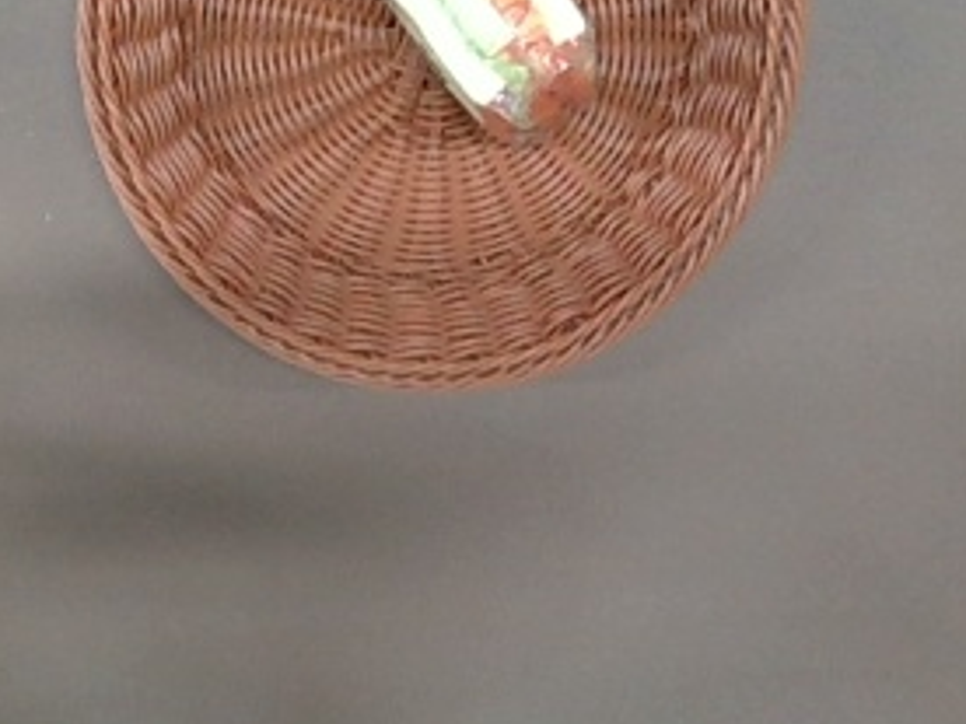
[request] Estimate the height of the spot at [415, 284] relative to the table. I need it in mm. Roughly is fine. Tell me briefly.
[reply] Its height is 19 millimetres.
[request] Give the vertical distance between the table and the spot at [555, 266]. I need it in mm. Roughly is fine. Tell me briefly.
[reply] It's 23 millimetres up.
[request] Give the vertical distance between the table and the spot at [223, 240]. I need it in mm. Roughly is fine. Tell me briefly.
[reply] Its height is 34 millimetres.
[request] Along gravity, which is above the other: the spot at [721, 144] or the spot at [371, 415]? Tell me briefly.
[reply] It's the spot at [721, 144].
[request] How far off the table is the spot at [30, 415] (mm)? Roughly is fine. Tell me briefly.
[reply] Its height is 0 millimetres.
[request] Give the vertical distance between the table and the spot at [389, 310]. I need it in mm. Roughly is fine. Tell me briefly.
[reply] Its height is 30 millimetres.
